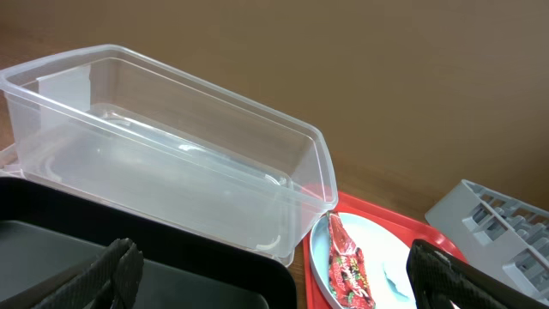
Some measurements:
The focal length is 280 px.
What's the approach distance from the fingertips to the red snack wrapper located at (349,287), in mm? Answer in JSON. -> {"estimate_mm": 139}
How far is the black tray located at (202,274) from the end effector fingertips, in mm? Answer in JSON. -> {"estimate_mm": 196}
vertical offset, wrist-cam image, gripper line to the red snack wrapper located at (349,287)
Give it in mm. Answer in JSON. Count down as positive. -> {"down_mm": 192}
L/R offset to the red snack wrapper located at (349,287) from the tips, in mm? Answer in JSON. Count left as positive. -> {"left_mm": -82}
